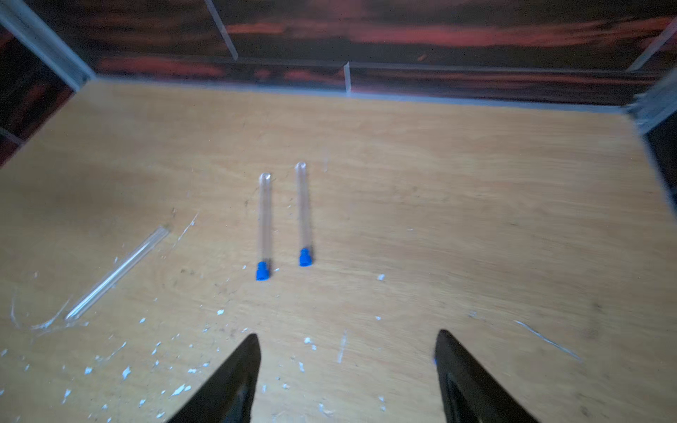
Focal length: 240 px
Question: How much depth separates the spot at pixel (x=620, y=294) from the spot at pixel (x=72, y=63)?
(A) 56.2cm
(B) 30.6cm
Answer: B

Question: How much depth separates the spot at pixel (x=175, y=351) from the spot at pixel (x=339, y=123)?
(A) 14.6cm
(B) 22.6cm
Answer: A

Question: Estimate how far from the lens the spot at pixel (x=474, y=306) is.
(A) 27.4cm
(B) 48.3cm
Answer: A

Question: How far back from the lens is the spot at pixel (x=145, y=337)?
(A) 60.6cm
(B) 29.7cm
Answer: B

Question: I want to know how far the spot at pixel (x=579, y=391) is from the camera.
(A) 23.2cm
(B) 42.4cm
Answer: A

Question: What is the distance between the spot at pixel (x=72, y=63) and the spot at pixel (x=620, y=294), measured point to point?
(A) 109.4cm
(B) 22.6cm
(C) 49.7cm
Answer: A

